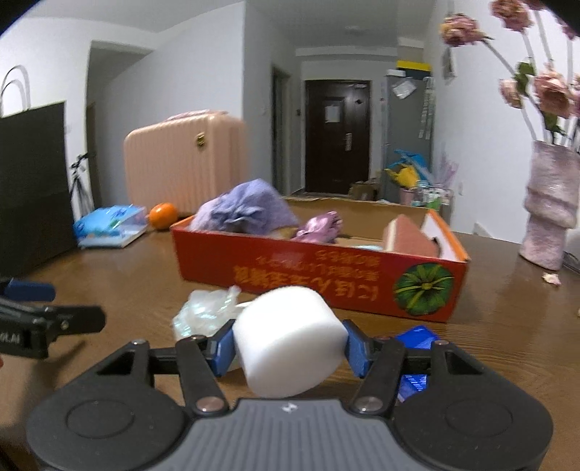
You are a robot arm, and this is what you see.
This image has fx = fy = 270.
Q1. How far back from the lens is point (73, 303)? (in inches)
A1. The depth is 10.5 inches.

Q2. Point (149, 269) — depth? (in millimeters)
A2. 358 millimeters.

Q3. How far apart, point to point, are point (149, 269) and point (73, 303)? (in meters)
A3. Close to 0.129 meters.

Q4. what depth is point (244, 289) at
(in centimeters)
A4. Depth: 30.1 centimeters.

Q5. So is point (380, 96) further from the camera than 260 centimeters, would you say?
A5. Yes

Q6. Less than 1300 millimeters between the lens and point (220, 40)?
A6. No

